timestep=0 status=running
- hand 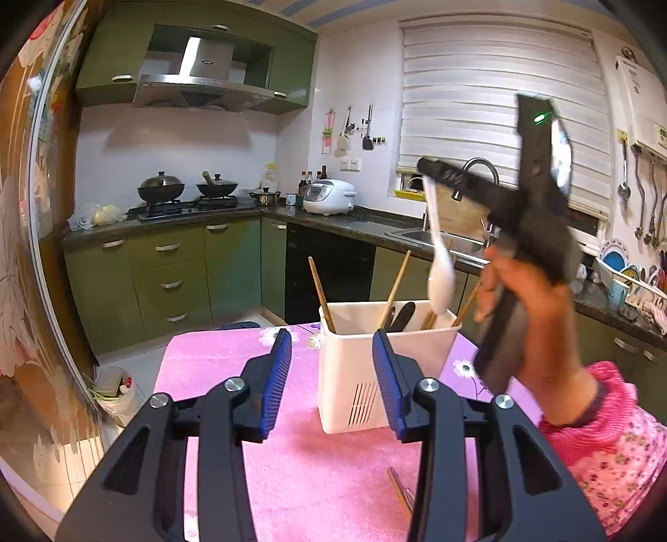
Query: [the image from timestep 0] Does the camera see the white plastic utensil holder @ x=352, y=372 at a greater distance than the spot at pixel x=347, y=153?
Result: No.
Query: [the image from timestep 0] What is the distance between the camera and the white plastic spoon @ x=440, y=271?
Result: Approximately 0.23 m.
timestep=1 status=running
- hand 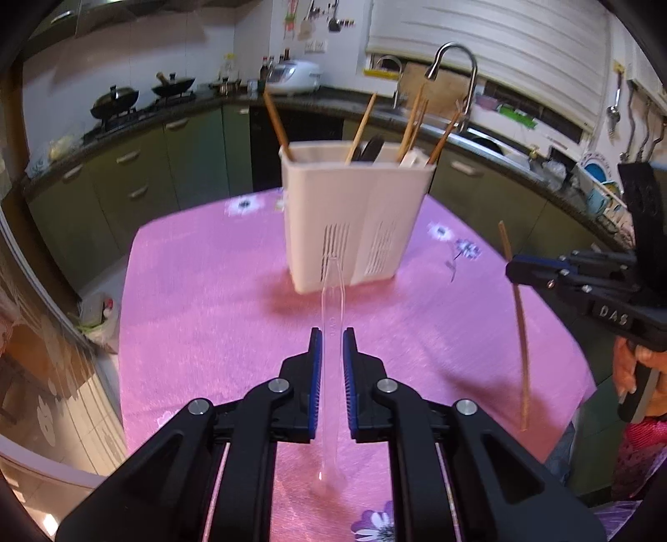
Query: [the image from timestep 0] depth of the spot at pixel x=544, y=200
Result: Approximately 0.11 m.
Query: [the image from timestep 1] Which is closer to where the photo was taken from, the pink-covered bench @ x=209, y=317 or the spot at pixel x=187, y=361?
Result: The spot at pixel x=187, y=361.
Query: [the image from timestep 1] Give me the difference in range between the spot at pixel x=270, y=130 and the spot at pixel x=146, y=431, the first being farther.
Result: Approximately 0.99 m.
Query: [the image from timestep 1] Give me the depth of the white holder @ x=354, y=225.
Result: Approximately 0.24 m.
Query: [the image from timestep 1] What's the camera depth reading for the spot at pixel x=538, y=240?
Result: Approximately 0.67 m.
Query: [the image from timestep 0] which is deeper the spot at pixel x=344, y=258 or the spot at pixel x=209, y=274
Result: The spot at pixel x=209, y=274.
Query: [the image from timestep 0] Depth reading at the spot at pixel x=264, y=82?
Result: Approximately 1.45 m.
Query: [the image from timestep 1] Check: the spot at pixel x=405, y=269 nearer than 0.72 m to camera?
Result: Yes.
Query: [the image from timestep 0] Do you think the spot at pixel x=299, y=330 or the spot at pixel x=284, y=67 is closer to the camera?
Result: The spot at pixel x=299, y=330.
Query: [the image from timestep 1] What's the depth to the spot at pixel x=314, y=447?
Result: Approximately 0.18 m.
